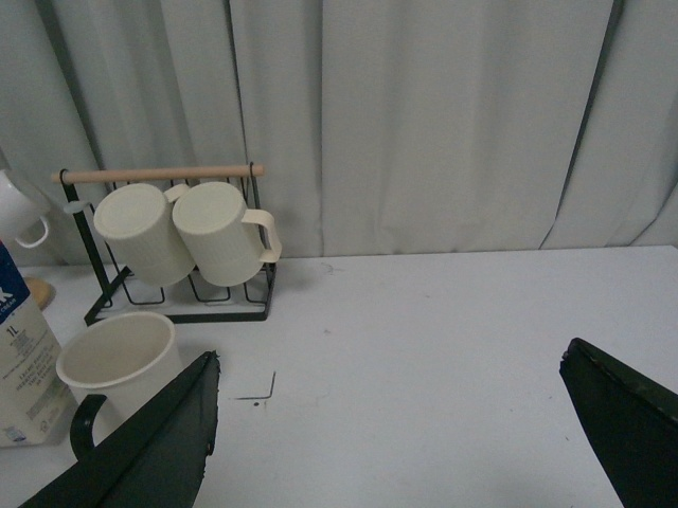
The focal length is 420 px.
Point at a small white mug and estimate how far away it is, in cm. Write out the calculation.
Pixel: (22, 209)
Opposite edges: (24, 182), (24, 247)
Apparent span = 247 - 182 = 65 px
True span ≈ 8.0 cm
Distance from the camera = focal length · true span / apparent span = 420 · 8.0 / 65 = 51.7 cm
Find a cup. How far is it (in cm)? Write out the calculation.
Pixel: (215, 222)
Opposite edges: (202, 183), (253, 276)
Apparent span = √((253 - 202)² + (276 - 183)²) = 106 px
True span ≈ 11.6 cm
Distance from the camera = focal length · true span / apparent span = 420 · 11.6 / 106 = 46.0 cm
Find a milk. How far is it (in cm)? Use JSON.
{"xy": [34, 396], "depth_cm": 33.9}
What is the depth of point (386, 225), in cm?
61.6
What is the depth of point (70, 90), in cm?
49.7
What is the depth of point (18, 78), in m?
0.470
